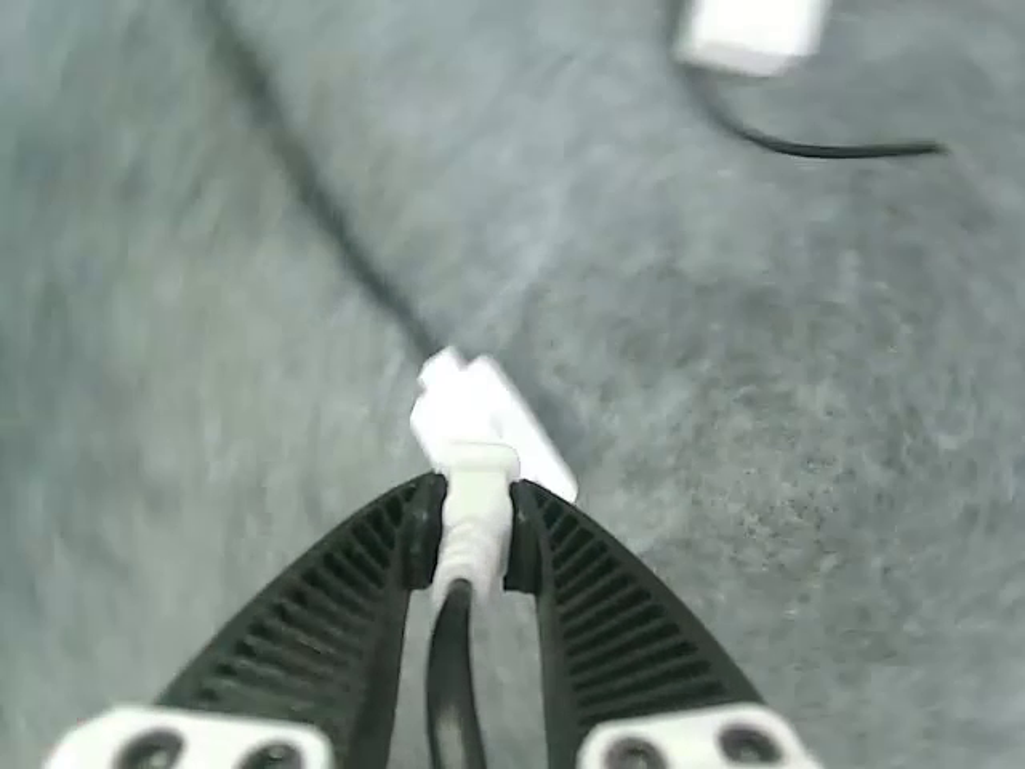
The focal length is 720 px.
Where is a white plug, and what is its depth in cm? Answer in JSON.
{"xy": [756, 39], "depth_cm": 19.8}
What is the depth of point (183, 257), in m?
0.216
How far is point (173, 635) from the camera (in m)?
0.231
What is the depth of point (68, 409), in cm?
22.0
